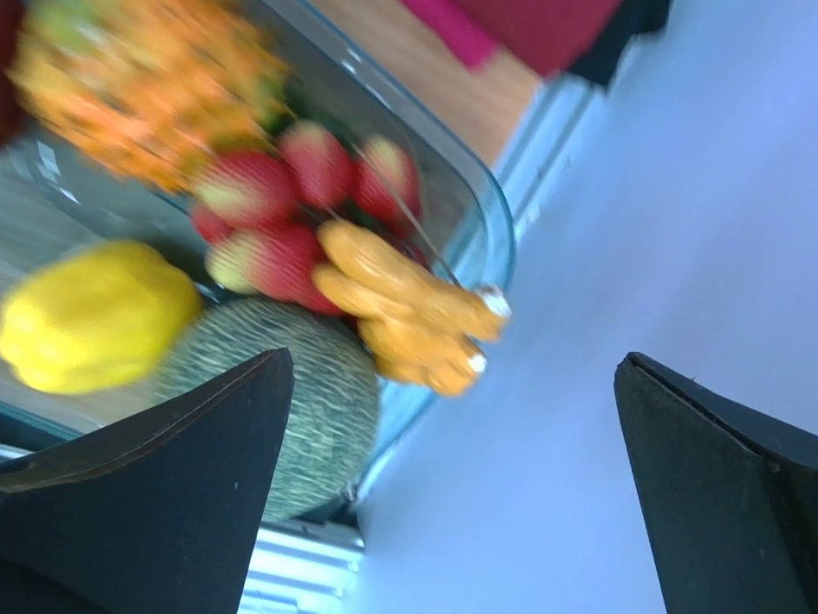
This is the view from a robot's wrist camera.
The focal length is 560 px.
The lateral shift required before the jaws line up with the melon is 10 centimetres left.
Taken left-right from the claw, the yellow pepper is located 18 centimetres left.
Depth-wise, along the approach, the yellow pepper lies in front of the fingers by 9 centimetres.
